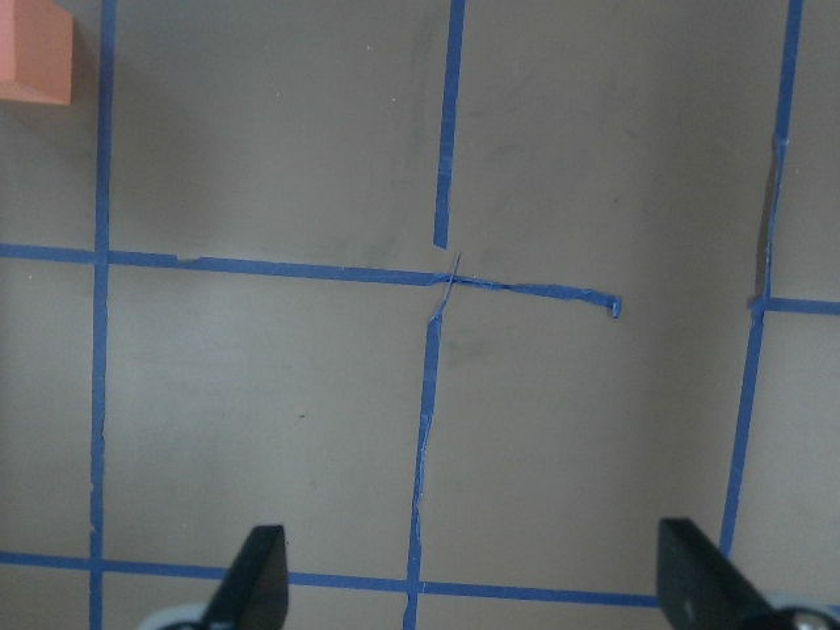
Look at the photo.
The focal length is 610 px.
The remaining forward travel before the fingers are even with the orange block located at 36,29 is 9.9 in.
Horizontally, the orange block located at 36,29 is offset from the gripper to the left.
